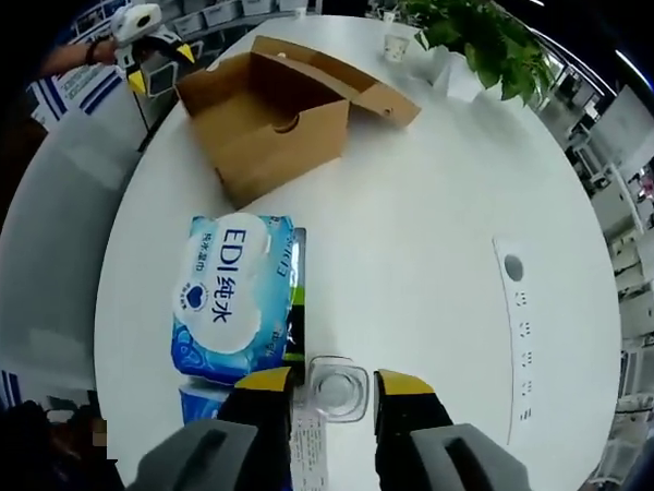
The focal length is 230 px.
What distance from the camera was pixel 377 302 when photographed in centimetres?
21.9

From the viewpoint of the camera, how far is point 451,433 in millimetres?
45

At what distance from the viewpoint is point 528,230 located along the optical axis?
27.0 centimetres

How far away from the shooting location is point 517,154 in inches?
13.99

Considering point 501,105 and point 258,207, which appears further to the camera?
point 501,105

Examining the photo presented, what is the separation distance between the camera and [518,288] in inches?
9.05

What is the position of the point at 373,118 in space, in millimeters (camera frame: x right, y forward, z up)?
(75, 339, 214)

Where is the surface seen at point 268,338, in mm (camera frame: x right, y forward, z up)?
(-44, 158, -69)

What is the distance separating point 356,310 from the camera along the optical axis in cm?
21.5

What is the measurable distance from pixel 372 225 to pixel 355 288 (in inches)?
2.95

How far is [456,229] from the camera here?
10.18 inches

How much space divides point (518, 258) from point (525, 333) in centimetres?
10.9

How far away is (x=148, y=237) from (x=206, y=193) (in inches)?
3.93

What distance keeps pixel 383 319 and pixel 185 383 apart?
21.8cm

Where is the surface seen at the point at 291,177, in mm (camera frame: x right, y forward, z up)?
(-43, 270, 83)

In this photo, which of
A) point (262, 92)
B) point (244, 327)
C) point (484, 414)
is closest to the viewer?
point (244, 327)

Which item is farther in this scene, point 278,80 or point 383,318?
point 278,80

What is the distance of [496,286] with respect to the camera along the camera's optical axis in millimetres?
230

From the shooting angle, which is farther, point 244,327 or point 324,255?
point 324,255

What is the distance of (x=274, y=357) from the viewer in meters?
0.16

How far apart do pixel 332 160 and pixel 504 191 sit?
289mm

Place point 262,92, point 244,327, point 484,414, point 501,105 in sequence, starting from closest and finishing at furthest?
point 244,327 → point 484,414 → point 262,92 → point 501,105

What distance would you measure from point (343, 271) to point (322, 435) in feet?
0.51
